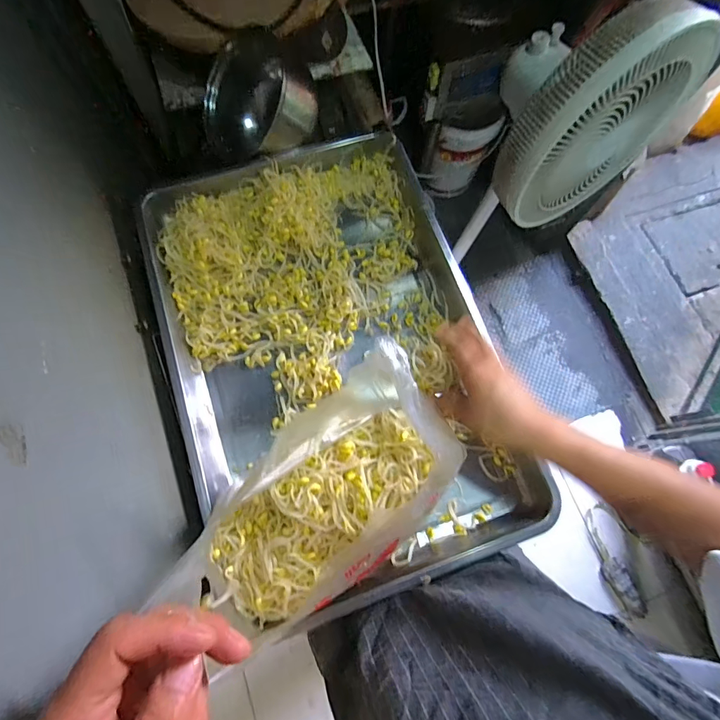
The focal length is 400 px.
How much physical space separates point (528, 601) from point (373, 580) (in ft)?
0.593

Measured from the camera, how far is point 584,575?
137.9cm

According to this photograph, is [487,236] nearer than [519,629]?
No

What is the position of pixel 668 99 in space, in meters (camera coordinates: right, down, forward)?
(0.495, -0.417, 0.643)

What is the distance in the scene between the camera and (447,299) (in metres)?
0.561

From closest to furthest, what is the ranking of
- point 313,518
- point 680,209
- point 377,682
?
point 377,682, point 313,518, point 680,209

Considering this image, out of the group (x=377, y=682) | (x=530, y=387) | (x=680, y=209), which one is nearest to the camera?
(x=377, y=682)

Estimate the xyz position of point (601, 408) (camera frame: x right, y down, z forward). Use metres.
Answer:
(0.926, 0.187, 1.547)

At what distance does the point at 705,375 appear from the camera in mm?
1527

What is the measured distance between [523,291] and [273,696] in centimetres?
170.6

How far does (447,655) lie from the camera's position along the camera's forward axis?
0.329m

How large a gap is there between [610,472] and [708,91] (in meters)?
2.382

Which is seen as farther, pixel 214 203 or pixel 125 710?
pixel 214 203

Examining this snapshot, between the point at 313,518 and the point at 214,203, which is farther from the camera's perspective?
the point at 214,203

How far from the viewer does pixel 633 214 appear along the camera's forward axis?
1895 millimetres

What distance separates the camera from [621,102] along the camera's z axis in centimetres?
56.4

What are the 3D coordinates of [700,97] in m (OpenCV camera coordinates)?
(1.531, -1.181, 1.805)

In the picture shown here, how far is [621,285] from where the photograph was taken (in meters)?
1.699

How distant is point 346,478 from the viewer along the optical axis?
407mm

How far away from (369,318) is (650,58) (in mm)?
483

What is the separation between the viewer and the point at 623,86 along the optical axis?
0.529 metres

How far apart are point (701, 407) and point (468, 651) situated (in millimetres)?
1586

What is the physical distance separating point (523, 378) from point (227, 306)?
1.378m
